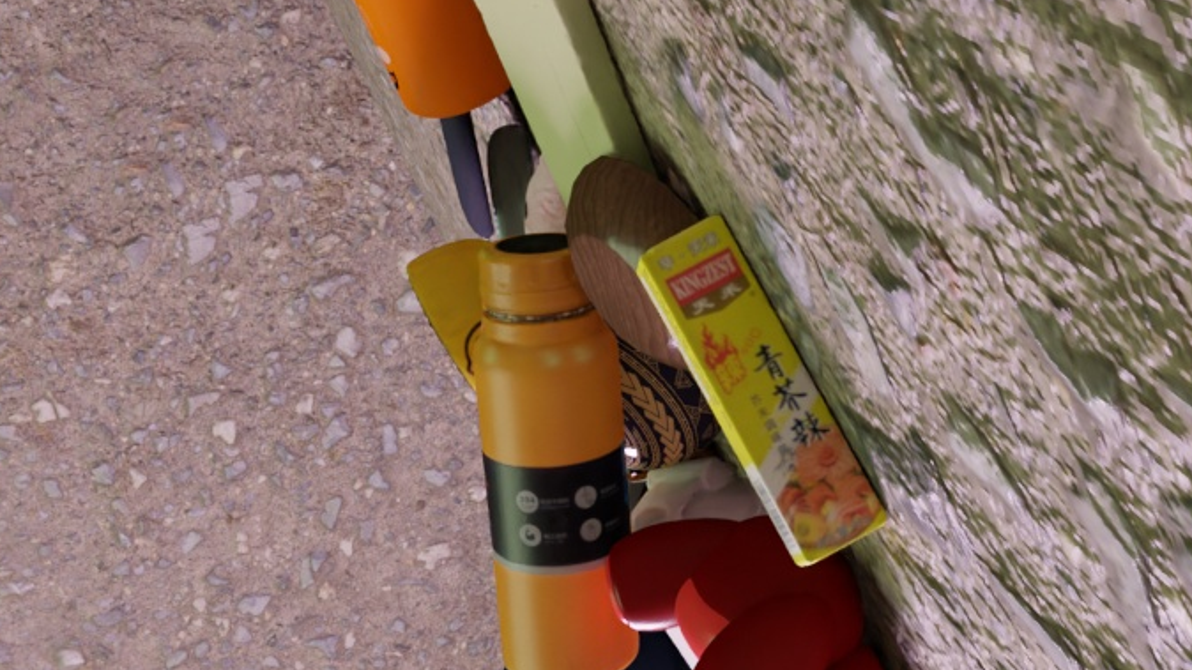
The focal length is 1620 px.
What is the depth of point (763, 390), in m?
0.67
